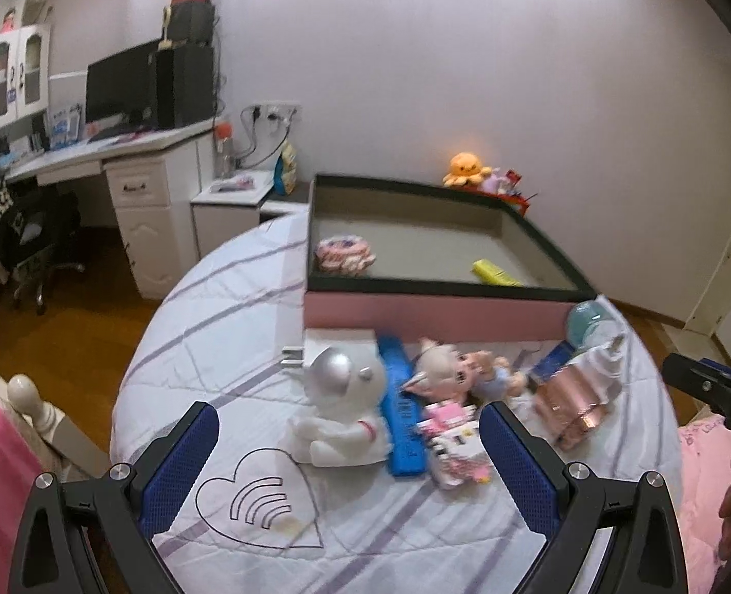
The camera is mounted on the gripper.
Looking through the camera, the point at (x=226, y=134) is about 117.5 centimeters away.
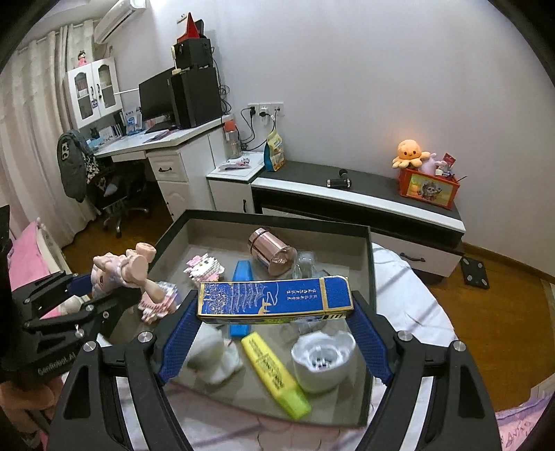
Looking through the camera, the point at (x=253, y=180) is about 116.1 centimeters away.
